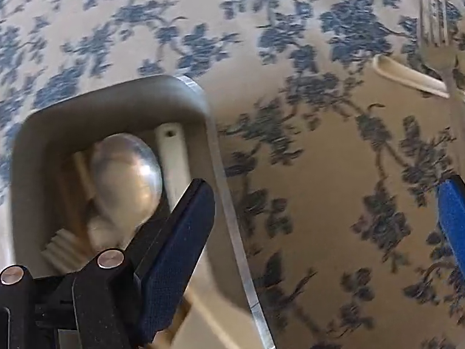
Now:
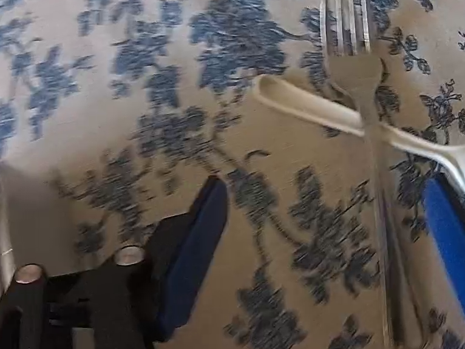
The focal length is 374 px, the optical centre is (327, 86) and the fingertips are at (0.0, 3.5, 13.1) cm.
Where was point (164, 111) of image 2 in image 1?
[306, 74]
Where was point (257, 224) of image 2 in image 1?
[378, 151]
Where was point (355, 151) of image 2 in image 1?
[442, 107]
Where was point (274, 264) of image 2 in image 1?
[389, 178]
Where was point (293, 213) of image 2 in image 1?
[402, 145]
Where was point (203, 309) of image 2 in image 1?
[335, 211]
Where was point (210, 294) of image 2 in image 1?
[341, 200]
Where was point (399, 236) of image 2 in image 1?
out of view
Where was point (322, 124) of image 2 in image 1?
[419, 89]
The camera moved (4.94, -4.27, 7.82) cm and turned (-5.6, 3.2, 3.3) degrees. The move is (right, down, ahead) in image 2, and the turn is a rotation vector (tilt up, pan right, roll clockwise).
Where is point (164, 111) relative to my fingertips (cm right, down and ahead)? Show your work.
Match in image 1: (306, 74)
Lens distortion: too large to triangulate
Estimated depth ≈ 16.8 cm
Right of the camera ≈ -7.9 cm
Down from the camera ≈ 1.2 cm
Offset = (right, down, depth) - fingertips = (-7.9, 1.2, 16.8) - (0.0, 3.5, 13.1) = (-7.9, -2.3, 3.7) cm
Between the fingers? no
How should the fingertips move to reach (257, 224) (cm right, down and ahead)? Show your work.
Match in image 1: (378, 151)
Lens distortion: large, but it mostly cancels out here
Without the rotation = (378, 151) rotated by (5.6, -3.2, -3.3) degrees = (359, 111)
Shift in y = 111 - 224 = -113 px
Pixels from centre = 111 - 86 = 25 px
Depth = (focal length × move down - pixels from centre × move ahead) / shift = (374 × (-4.27) - 25 × 7.82) / (-113) = (-1596.98 - 195.5) / (-113) = -1792.48 / (-113) = 15.9 cm
Right of the camera ≈ -3.2 cm
Down from the camera ≈ 6.2 cm
Offset = (right, down, depth) - fingertips = (-3.2, 6.2, 15.9) - (0.0, 3.5, 13.1) = (-3.2, 2.7, 2.8) cm
Between the fingers? no
